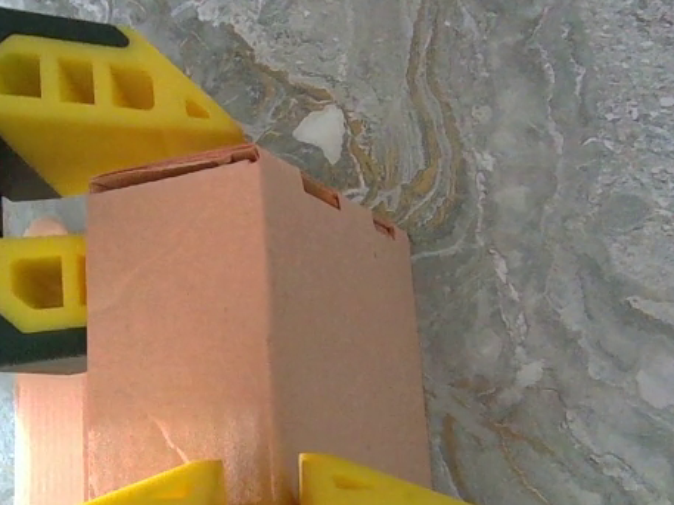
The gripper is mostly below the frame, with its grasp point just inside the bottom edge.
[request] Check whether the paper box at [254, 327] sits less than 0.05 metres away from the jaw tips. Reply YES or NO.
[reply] YES.
